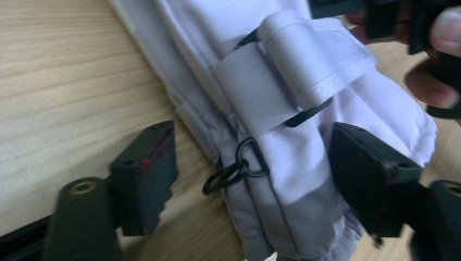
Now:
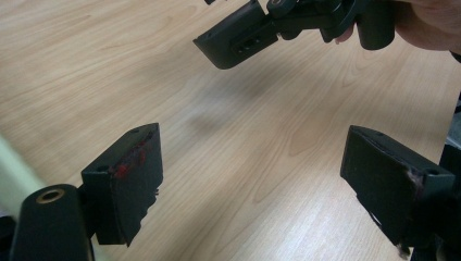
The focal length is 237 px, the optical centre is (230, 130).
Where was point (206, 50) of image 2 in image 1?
moved
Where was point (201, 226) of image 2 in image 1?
out of view
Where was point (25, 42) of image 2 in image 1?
out of view
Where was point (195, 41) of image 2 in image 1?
moved
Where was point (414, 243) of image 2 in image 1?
on the gripper
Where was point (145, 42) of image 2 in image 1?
out of view
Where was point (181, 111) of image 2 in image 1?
[119, 94]
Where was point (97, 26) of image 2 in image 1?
out of view
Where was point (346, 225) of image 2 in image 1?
out of view
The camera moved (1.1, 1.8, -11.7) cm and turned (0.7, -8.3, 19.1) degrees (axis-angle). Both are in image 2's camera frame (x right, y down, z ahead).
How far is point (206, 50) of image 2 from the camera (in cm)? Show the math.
Match in image 1: it moved, so can't triangulate
Depth ~ 12.6 cm
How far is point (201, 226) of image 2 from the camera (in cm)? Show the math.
Match in image 1: out of view, so can't triangulate
Depth ~ 17.9 cm
